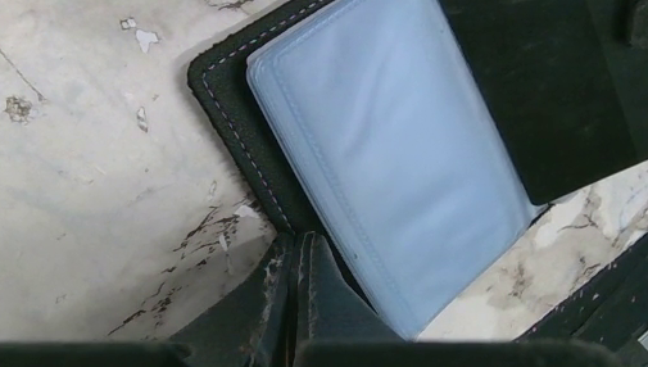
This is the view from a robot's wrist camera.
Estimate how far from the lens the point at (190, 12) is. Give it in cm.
Along the camera's viewing axis, the point at (190, 12) is 12.8 centimeters out.
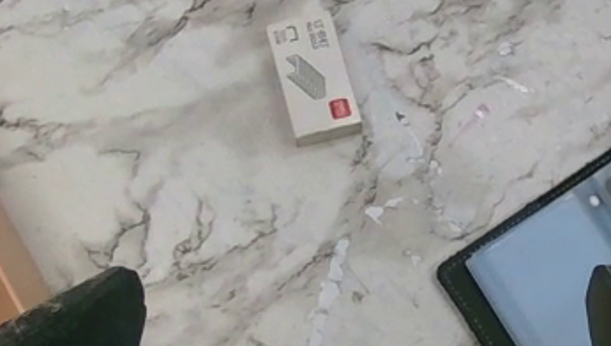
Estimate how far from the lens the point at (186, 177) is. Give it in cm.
Along the camera's viewing axis, the point at (186, 177) is 34.9 centimeters out.
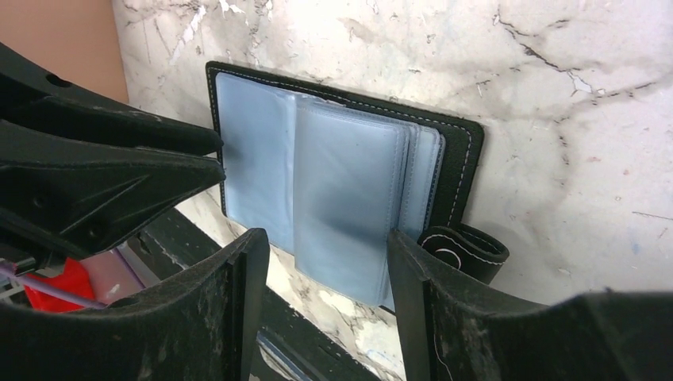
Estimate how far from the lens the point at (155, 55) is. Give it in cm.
Along the camera's viewing axis, the point at (155, 55) is 24.1 centimeters out.
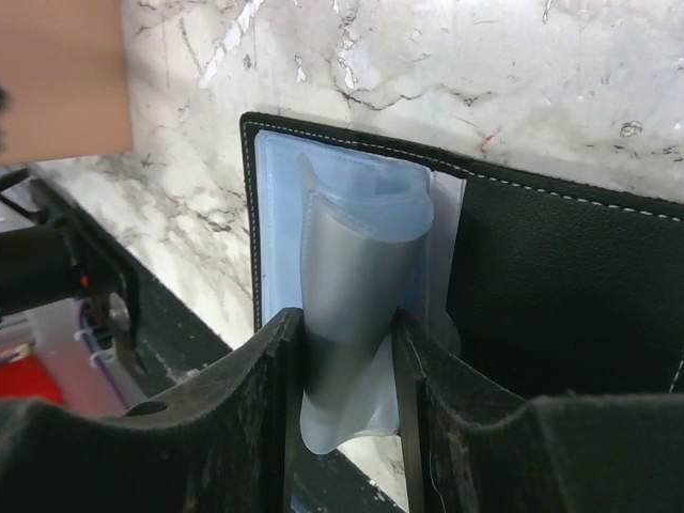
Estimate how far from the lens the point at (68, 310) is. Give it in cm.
Along the camera's viewing axis, the point at (68, 310) is 48.3 centimeters out.
